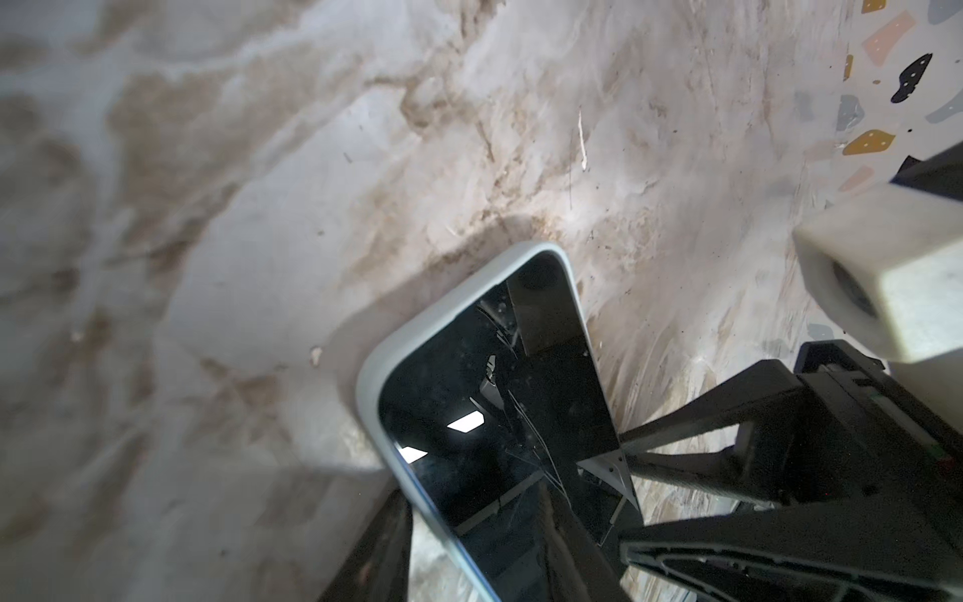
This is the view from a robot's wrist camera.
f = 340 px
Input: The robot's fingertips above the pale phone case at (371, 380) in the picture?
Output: no
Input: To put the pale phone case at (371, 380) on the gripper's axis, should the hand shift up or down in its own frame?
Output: up
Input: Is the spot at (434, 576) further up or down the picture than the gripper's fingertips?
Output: down
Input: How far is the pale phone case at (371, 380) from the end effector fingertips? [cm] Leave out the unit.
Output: 4.5
